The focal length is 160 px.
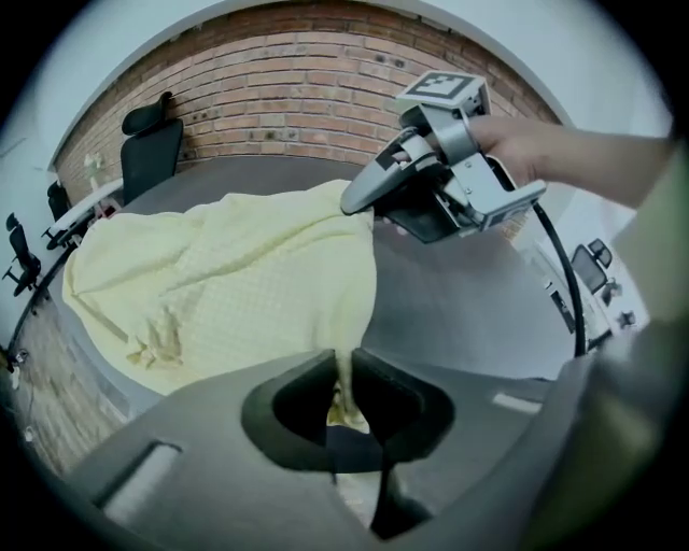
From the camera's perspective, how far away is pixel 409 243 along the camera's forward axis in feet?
0.81

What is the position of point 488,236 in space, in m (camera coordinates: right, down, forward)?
(0.405, -0.098, 0.367)

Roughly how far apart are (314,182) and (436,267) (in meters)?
0.34

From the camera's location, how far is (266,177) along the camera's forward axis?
1.225 feet

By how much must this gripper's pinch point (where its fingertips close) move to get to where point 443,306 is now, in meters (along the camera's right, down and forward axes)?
(0.105, -0.013, 0.058)

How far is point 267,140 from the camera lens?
0.54 m

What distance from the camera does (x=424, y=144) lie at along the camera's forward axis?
0.364ft

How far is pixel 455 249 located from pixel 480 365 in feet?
0.70

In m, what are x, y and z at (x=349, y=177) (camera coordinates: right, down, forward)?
(0.014, -0.289, 0.461)

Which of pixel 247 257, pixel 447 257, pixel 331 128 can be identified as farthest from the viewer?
pixel 331 128

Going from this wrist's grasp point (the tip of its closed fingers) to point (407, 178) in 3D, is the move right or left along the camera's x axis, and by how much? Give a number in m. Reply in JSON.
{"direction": "right", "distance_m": 0.050}

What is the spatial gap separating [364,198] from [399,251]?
0.11m

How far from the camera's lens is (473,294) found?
188 mm

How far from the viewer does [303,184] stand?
14.06 inches

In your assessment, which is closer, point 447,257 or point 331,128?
point 447,257

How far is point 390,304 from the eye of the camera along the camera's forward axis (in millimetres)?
162

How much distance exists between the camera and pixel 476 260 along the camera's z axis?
25.5 cm

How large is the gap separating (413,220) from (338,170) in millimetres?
445

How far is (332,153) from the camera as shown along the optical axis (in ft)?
1.93

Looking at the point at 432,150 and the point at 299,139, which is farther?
the point at 299,139

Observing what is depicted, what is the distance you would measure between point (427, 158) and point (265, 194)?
11.90 inches

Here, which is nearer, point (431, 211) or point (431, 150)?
point (431, 150)

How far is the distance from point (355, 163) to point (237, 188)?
50.3 cm

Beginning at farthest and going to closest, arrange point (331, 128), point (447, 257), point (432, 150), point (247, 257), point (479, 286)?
point (331, 128) > point (447, 257) > point (479, 286) > point (247, 257) > point (432, 150)

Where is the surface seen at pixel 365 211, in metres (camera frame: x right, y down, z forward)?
(0.022, -0.064, 0.169)

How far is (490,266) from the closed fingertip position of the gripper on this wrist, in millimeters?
315

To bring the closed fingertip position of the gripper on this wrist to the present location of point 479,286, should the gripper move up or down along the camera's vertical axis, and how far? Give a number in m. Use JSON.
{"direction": "up", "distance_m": 0.029}
